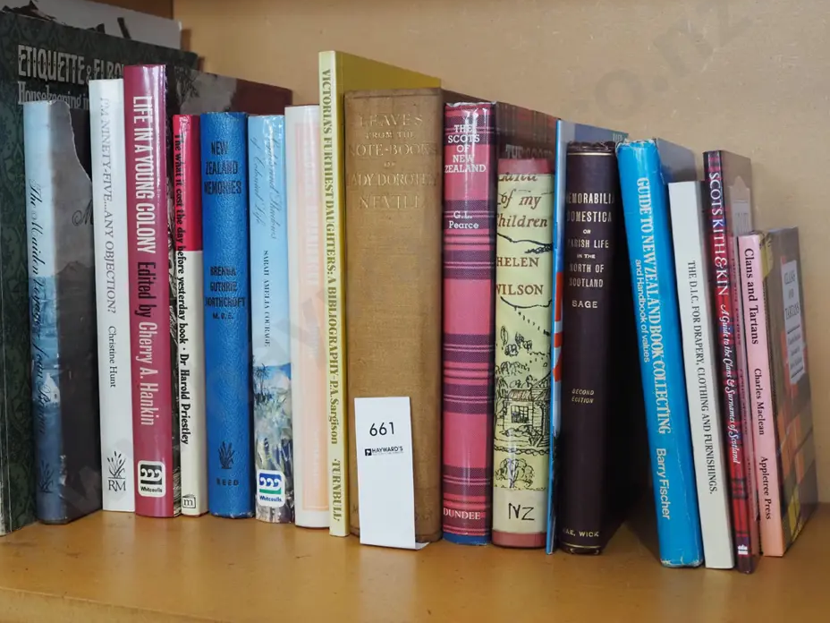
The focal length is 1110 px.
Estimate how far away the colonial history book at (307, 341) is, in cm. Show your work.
Endpoints: (301, 106), (312, 527)
Real size ≈ 24.8 cm
Apparent size = √((312 - 301)² + (527 - 106)²) = 421 px
Depth = focal length · real size / apparent size = 1110 · 24.8 / 421 = 65.4 cm
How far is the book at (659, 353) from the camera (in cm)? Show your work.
Endpoints: (654, 139), (700, 564)
Real size ≈ 23.1 cm
Apparent size = √((700 - 654)² + (564 - 139)²) = 427 px
Depth = focal length · real size / apparent size = 1110 · 23.1 / 427 = 60.0 cm
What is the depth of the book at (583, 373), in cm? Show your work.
Endpoints: (596, 140), (580, 554)
Real size ≈ 22.9 cm
Apparent size = √((596 - 580)² + (554 - 140)²) = 414 px
Depth = focal length · real size / apparent size = 1110 · 22.9 / 414 = 61.4 cm
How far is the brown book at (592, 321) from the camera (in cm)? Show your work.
Endpoints: (595, 143), (585, 552)
Real size ≈ 22.6 cm
Apparent size = √((595 - 585)² + (552 - 143)²) = 409 px
Depth = focal length · real size / apparent size = 1110 · 22.6 / 409 = 61.3 cm
